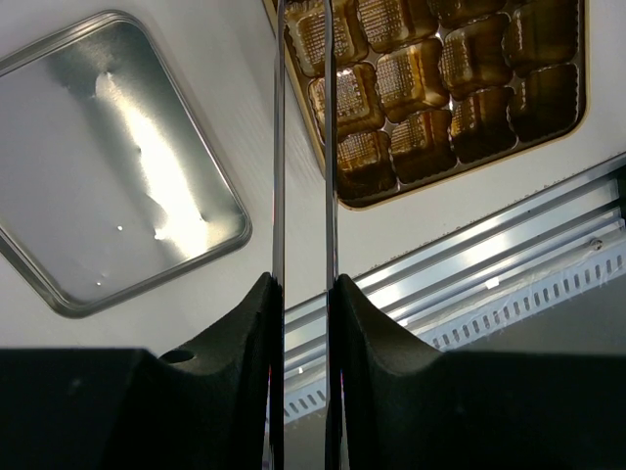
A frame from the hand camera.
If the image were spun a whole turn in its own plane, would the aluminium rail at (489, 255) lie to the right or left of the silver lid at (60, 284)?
right
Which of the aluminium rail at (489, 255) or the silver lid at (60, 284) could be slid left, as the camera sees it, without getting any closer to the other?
the silver lid
